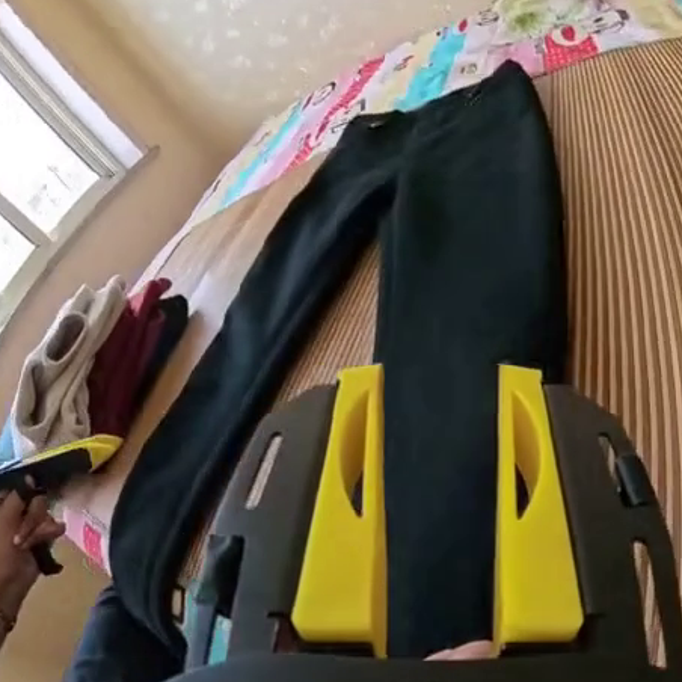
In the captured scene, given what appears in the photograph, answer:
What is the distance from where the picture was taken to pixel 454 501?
20.6cm

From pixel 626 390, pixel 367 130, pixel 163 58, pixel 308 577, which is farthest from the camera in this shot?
pixel 163 58

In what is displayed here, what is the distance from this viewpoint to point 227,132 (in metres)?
1.696

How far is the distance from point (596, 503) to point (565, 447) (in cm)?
1.5

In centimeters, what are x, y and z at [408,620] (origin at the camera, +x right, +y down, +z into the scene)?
(2.8, 13.9, 18.0)

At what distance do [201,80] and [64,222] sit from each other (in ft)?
2.537

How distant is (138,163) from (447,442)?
180.9 centimetres

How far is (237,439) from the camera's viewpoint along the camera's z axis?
36.7cm

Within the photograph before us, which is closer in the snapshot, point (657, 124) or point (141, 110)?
point (657, 124)

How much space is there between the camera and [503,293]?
27.6cm

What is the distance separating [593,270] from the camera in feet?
0.814

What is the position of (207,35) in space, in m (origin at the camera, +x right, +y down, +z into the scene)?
(-0.556, -1.147, 1.370)

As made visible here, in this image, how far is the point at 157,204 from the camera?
5.373 ft

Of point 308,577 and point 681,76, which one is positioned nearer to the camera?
point 308,577

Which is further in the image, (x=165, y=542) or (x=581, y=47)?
(x=581, y=47)

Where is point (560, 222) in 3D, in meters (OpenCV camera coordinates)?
(0.165, -0.096, 0.291)

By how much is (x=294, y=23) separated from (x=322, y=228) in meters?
1.198

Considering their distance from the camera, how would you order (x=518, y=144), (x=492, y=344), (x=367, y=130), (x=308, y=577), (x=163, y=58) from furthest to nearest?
(x=163, y=58) > (x=367, y=130) > (x=518, y=144) > (x=492, y=344) > (x=308, y=577)

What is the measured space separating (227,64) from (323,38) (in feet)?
1.415

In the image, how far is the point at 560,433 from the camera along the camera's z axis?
8.3 centimetres

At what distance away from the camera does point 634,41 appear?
424 mm

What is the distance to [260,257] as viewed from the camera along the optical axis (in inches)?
22.22

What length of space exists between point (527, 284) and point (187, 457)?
0.339 m
